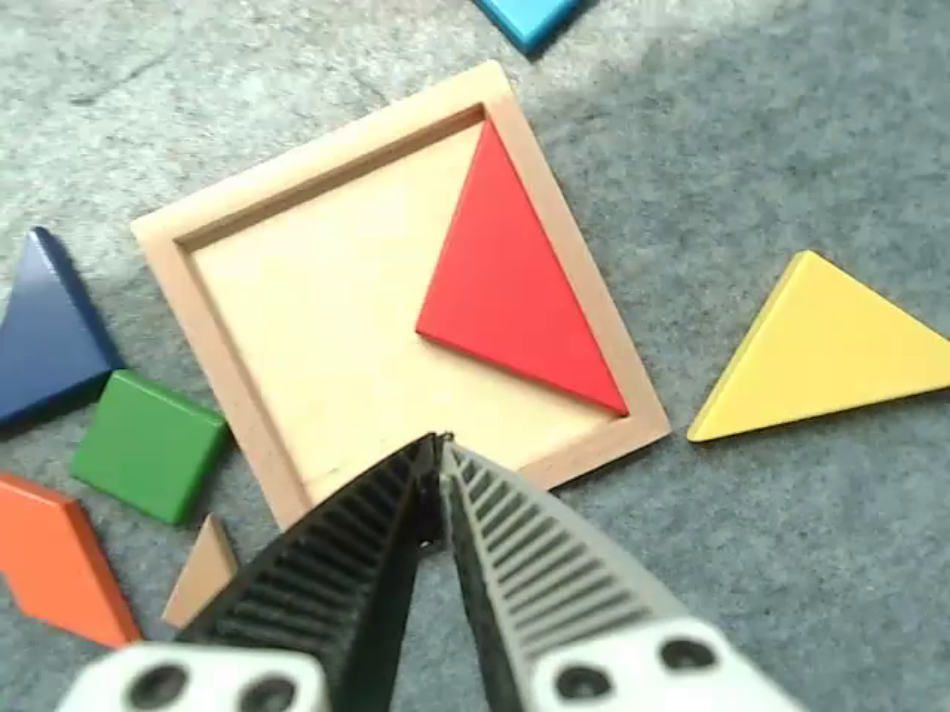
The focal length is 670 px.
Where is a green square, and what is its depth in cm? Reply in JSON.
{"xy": [149, 445], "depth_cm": 19.8}
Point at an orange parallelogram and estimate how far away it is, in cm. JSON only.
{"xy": [52, 556], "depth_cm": 19.7}
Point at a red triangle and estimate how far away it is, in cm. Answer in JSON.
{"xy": [512, 284], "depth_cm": 20.3}
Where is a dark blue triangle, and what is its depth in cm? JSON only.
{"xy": [52, 325], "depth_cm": 19.7}
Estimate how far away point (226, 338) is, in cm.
20.2
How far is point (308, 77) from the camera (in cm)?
20.8
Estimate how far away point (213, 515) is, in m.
0.203
